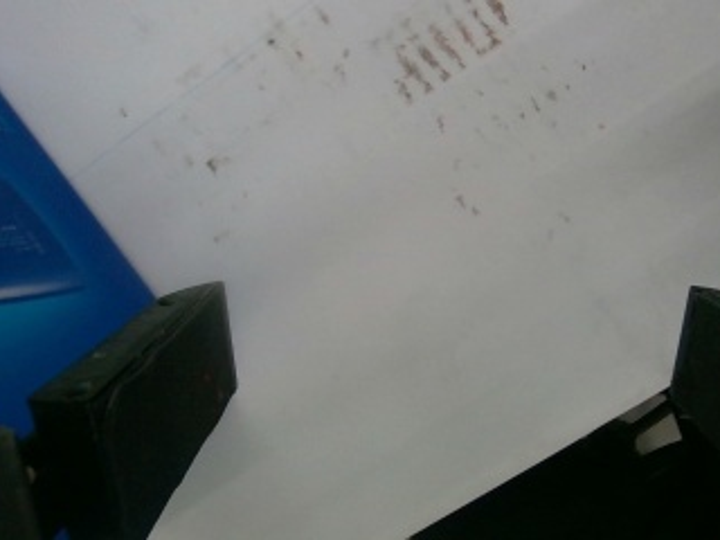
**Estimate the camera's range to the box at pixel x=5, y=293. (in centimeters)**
20.9 cm

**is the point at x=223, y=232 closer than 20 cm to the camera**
No

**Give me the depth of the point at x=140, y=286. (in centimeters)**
28.6 cm

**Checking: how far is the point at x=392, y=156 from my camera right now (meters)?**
0.273 m

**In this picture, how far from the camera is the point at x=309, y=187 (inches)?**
11.0 in

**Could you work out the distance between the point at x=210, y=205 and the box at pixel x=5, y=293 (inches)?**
4.2 in

